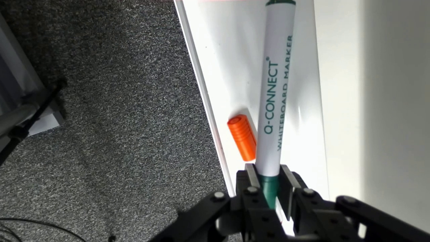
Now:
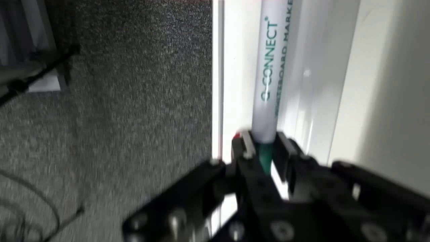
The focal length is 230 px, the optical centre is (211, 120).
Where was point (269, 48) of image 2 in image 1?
moved
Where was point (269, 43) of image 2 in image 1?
moved
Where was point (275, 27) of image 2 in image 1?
moved
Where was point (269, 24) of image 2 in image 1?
moved
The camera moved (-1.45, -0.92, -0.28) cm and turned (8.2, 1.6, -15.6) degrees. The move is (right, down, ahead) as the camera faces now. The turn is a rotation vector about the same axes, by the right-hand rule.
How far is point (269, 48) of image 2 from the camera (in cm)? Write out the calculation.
Same point in image 1: it moved, so can't triangulate
Estimated depth ≈ 13.6 cm
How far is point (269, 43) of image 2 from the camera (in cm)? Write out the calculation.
Same point in image 1: it moved, so can't triangulate
Estimated depth ≈ 13.6 cm
